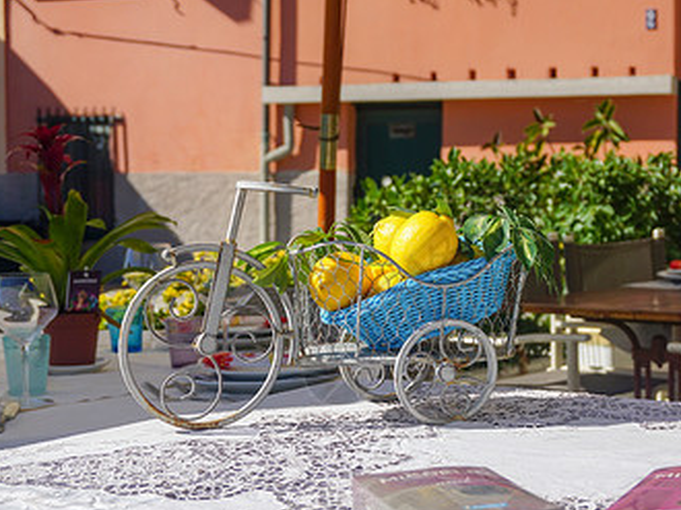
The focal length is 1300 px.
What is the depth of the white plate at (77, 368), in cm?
235.4
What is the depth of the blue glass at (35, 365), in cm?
205.7
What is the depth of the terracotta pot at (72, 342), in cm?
238.5
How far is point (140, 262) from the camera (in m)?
2.82
